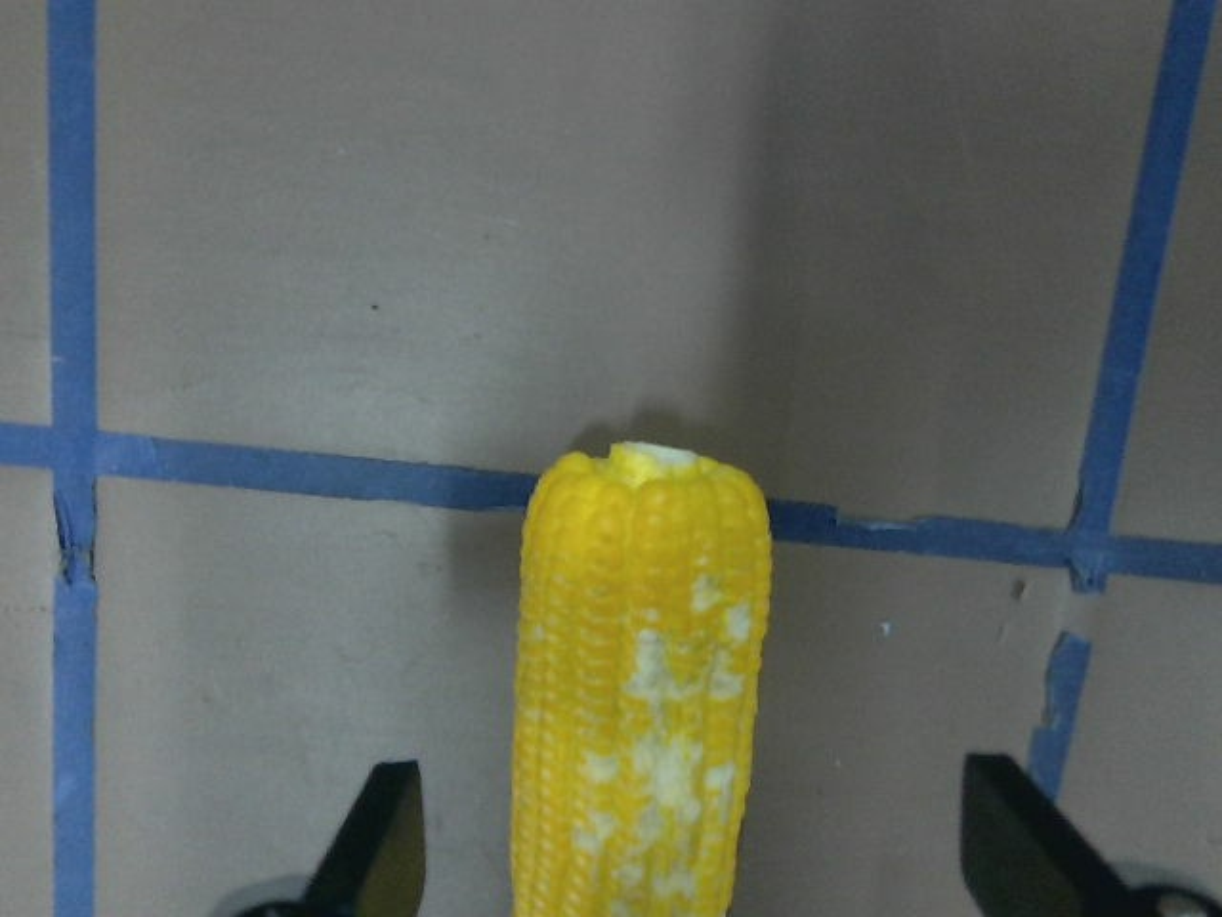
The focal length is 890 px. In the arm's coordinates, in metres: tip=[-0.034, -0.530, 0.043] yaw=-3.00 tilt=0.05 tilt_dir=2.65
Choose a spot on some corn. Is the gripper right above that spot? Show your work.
Corn: pixel (646, 549)
Spot straight below the gripper: (680, 760)
Gap right in the picture ~ -0.006 m
Gap up in the picture ~ 0.041 m
Picture right, in the arm's axes = (cos(yaw), sin(yaw)) = (cos(-3.00), sin(-3.00)) = (-0.990, -0.141)
Picture up, in the arm's axes = (-sin(yaw), cos(yaw)) = (0.141, -0.990)
Move = gap right * picture right + gap up * picture up = -0.006 * (-0.990, -0.141) + 0.041 * (0.141, -0.990) = (0.012, -0.040) m
New position = tip + move = (-0.034, -0.530) + (0.012, -0.040) = (-0.022, -0.570) m
Distance to move = sqrt(0.012**2 + (-0.040)**2) = 0.042 m
Lined up (within 0.02 m)? 0.042 >= 0.02, so no
